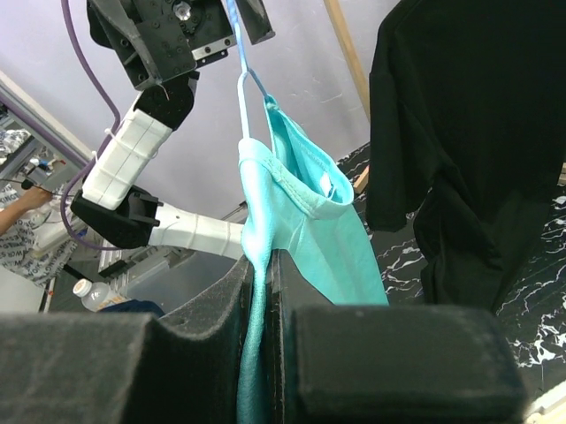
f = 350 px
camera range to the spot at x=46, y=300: 94.4 inches
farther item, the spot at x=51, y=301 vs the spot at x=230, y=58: the spot at x=51, y=301
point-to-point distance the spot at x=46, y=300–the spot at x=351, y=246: 111.3 inches
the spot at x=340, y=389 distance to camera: 1.2 inches
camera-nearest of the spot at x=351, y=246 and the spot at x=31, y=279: the spot at x=351, y=246
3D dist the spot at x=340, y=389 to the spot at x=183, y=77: 16.6 inches
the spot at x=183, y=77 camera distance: 15.6 inches
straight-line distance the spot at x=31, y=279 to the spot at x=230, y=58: 56.3 inches
